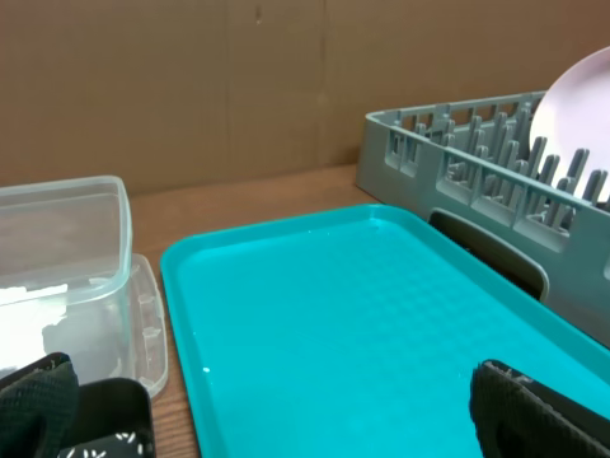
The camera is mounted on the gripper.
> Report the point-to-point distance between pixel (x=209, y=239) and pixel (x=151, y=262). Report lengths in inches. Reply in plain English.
The segment joining pixel (x=209, y=239) and pixel (x=151, y=262) has a length of 2.6 in.
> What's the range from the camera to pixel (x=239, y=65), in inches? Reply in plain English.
The depth of pixel (x=239, y=65) is 21.9 in.
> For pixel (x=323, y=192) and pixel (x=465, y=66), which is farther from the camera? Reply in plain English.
In this photo, of pixel (x=323, y=192) and pixel (x=465, y=66), the more distant one is pixel (x=465, y=66).
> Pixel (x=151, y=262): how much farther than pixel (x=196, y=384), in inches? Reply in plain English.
The distance from the camera to pixel (x=151, y=262) exceeds that to pixel (x=196, y=384) by 5.8 in.
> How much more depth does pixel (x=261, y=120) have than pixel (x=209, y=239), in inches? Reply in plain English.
Subtracting the depth of pixel (x=209, y=239) from that of pixel (x=261, y=120) gives 6.0 in.
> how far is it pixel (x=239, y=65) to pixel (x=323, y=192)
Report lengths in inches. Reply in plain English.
As the crow flies, pixel (x=239, y=65) to pixel (x=323, y=192) is 8.3 in.
